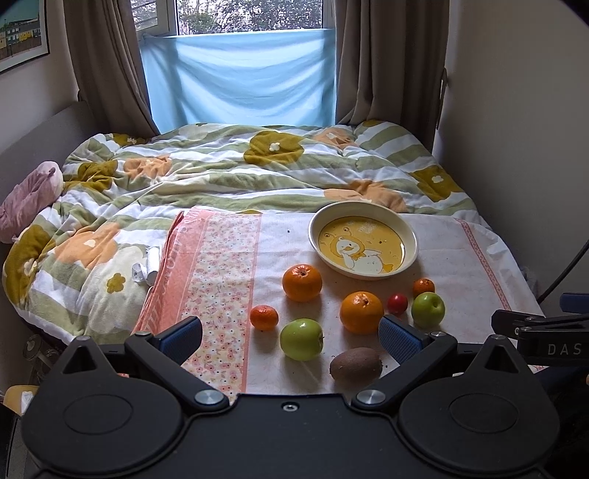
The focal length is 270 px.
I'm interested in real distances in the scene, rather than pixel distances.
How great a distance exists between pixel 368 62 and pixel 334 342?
1.304m

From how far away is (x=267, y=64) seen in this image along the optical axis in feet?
4.295

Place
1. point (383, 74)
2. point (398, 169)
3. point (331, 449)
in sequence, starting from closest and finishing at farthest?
point (331, 449)
point (398, 169)
point (383, 74)

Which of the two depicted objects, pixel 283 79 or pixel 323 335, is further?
pixel 283 79

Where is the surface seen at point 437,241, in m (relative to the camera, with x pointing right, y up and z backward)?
(0.301, 0.029, -0.506)

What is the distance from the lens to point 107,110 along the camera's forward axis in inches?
47.65

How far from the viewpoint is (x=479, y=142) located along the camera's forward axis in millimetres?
987

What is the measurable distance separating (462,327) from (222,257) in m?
0.427

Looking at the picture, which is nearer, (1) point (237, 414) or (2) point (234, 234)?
(1) point (237, 414)

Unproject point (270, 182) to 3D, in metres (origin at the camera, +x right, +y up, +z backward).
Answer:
(-0.073, 0.265, -0.970)

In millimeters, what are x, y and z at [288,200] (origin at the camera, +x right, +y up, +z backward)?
(-6, 179, -881)

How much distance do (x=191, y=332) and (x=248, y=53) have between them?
165.5cm

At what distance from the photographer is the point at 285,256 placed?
480 millimetres

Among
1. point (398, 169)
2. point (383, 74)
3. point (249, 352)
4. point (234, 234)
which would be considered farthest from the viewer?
point (383, 74)

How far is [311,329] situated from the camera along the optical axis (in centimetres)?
32.9

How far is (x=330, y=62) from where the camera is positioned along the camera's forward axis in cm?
129.2

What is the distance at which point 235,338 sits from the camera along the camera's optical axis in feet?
1.211

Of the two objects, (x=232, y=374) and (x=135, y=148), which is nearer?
(x=232, y=374)

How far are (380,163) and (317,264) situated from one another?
73.2 cm

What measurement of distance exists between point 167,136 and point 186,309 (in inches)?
51.83

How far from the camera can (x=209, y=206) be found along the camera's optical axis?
91.2cm

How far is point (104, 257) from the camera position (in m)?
0.725

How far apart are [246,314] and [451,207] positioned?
819 millimetres
